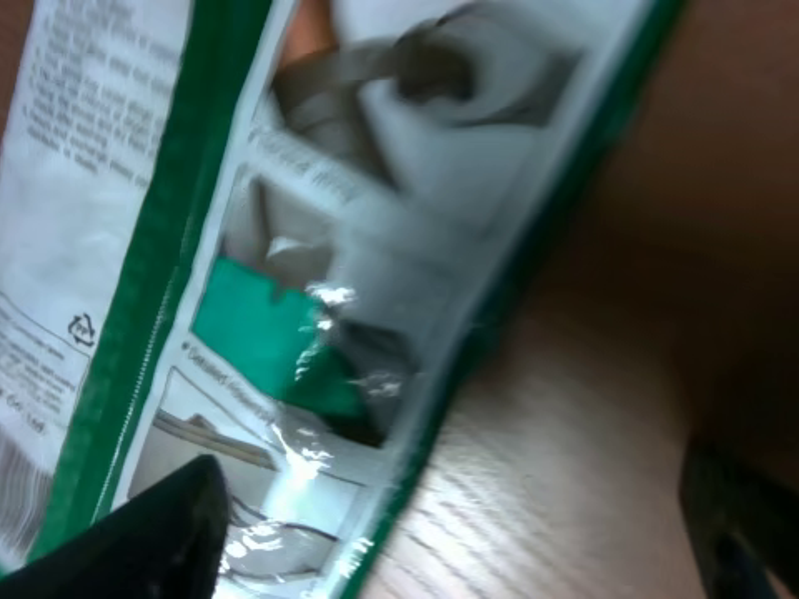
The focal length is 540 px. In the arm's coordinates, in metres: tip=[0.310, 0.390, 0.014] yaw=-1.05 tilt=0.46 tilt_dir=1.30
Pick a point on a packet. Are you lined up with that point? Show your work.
Packet: pixel (297, 167)
Spot straight below the gripper: (474, 449)
Error right in the picture ≈ -0.030 m
Error up in the picture ≈ 0.058 m
Picture right, in the arm's axes = (cos(yaw), sin(yaw)) = (cos(-1.05), sin(-1.05)) = (0.498, -0.867)
Picture up, in the arm's axes = (-sin(yaw), cos(yaw)) = (0.867, 0.498)
Move = error right × picture right + error up × picture up = -0.030 × (0.498, -0.867) + 0.058 × (0.867, 0.498) = (0.035, 0.055) m
Goal = tip + move = (0.310, 0.390) + (0.035, 0.055) = (0.345, 0.445) m
Length of the move = √(0.035² + 0.055²) = 0.065 m
Lined up (within 0.02 m)? 0.065 ≥ 0.02, so no
